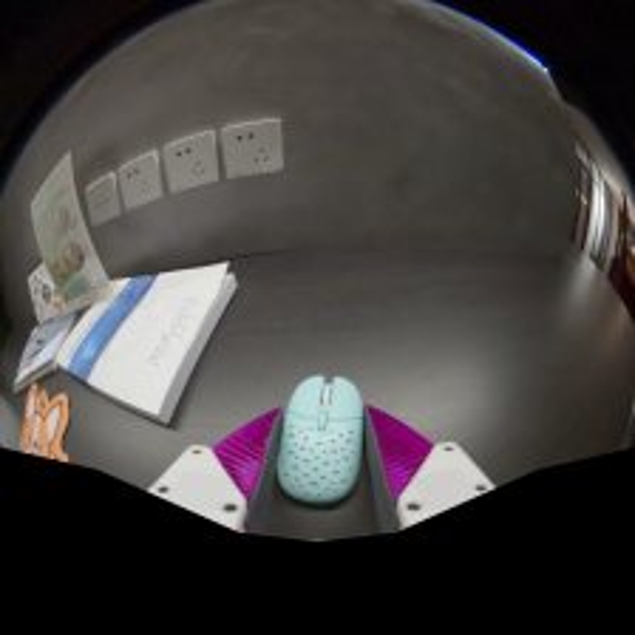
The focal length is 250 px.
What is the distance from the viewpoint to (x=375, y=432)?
12.3cm

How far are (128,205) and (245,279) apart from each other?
270 mm

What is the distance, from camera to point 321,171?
33.6 cm

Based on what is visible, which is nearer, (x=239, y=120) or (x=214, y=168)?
(x=239, y=120)

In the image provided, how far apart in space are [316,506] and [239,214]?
398 millimetres

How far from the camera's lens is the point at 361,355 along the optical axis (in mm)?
248

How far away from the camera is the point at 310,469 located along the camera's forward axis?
0.398ft

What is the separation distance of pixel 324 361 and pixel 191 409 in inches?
5.57

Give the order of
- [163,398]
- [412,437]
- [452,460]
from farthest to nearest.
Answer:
[163,398], [412,437], [452,460]

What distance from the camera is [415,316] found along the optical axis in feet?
0.947

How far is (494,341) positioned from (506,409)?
0.097 metres

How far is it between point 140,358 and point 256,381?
0.139 metres

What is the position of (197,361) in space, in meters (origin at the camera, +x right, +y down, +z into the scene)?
(-0.133, 0.049, 0.248)

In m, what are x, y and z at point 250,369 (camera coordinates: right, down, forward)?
(-0.067, 0.053, 0.239)

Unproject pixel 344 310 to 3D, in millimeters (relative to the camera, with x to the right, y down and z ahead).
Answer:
(32, -8, 302)

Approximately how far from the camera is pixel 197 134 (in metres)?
0.263

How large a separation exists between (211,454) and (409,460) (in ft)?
0.284

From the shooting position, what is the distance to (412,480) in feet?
0.237

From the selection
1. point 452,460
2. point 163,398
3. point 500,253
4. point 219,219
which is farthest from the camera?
point 500,253

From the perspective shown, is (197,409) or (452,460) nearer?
(452,460)

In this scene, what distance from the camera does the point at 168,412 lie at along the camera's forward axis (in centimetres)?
18.9

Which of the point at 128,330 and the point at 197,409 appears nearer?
the point at 197,409

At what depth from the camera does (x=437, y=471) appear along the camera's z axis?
73 mm
